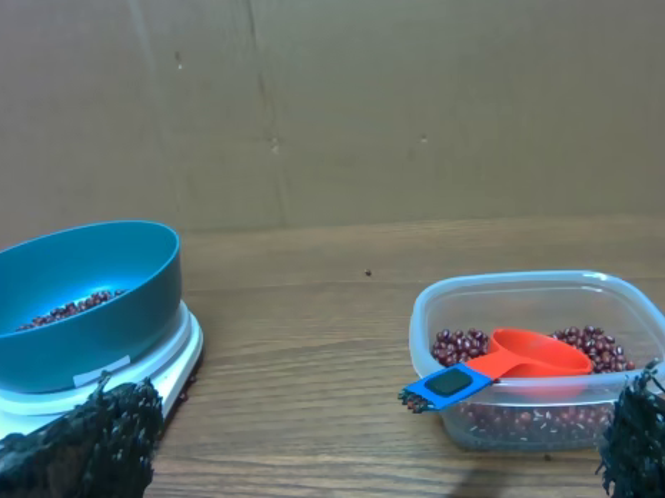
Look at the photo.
Is the fingertip distance to the blue bowl @ (115, 255) shorter than 600 mm? Yes or no?

yes

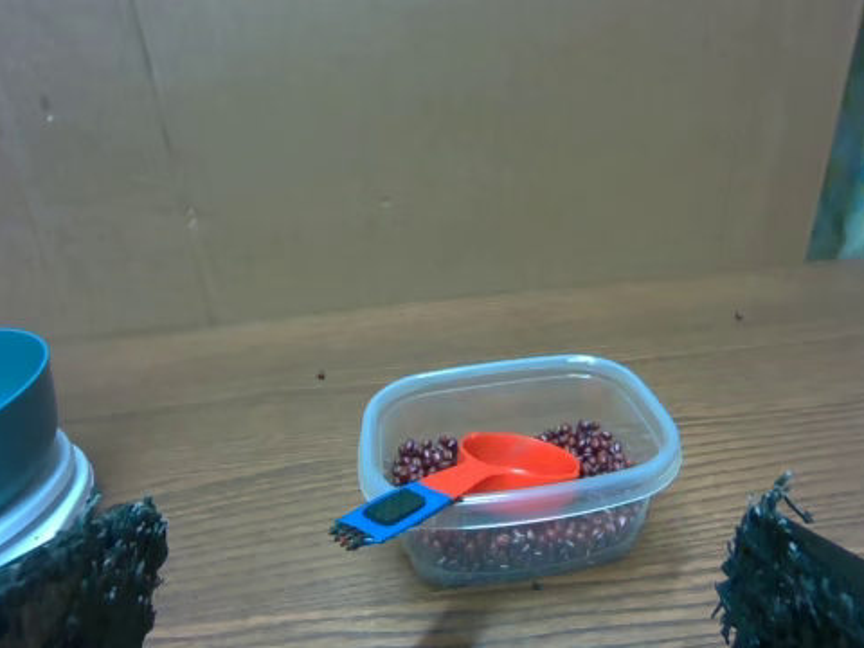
Is the fingertip distance to the scale @ (47, 506) shorter than 840 mm? Yes or no?

yes

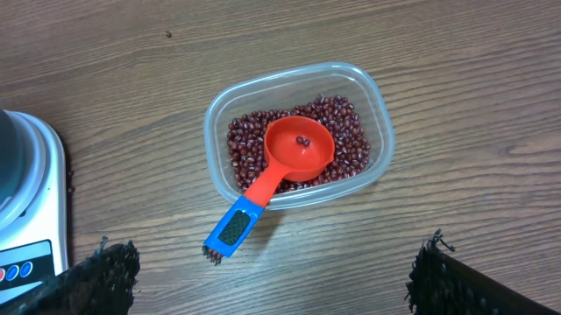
Is the fingertip distance to the scale @ (33, 256) shorter than 500 mm? Yes or no?

yes

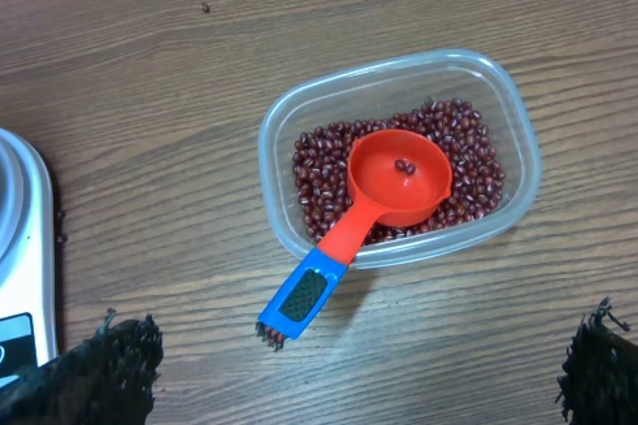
Is the fingertip distance to the orange scoop @ (421, 189) shorter than 76 mm? Yes or no?

no

